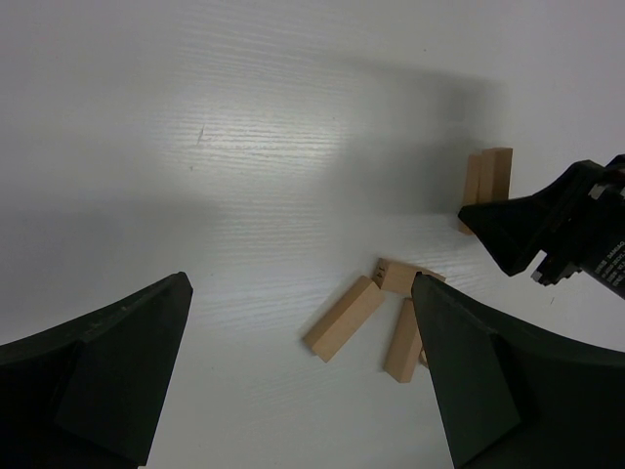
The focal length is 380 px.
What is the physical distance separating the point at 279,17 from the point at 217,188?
0.115m

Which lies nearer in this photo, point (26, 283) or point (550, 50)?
point (26, 283)

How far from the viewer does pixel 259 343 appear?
29.3 cm

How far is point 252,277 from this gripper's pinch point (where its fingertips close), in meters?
0.134

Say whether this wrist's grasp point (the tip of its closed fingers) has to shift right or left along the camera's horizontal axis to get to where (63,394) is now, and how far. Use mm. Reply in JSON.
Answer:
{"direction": "left", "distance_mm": 43}

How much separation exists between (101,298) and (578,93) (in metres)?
0.492

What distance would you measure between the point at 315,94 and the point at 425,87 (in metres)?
0.102

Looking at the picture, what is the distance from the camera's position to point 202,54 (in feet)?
0.737

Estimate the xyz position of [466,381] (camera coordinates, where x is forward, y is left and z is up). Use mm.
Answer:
(96, -38, -37)

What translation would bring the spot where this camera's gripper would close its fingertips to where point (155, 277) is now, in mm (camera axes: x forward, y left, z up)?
(94, 96, -9)

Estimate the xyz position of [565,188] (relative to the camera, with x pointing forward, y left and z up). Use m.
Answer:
(0.265, -0.174, 0.033)

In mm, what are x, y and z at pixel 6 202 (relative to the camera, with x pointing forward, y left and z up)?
(197, 161, 17)

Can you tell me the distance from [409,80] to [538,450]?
0.284m

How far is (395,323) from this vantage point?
0.361 meters

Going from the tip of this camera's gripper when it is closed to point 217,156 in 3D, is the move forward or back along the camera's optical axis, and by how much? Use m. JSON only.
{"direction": "forward", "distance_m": 0.094}

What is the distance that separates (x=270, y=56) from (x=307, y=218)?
113mm

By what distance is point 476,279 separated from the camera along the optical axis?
40.3 cm

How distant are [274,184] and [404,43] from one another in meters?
0.149

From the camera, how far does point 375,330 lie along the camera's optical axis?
0.350 m

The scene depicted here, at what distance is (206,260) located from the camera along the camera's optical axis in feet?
0.842

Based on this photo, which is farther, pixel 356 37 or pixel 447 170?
pixel 447 170

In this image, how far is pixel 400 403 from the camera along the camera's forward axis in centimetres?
39.3

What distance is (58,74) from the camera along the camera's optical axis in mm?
194

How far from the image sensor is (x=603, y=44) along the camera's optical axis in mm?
411

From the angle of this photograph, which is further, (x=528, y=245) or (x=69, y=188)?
(x=528, y=245)

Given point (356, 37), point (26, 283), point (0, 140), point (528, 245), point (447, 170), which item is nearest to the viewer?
point (0, 140)

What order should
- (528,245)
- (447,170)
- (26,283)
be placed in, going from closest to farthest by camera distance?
(26,283)
(528,245)
(447,170)
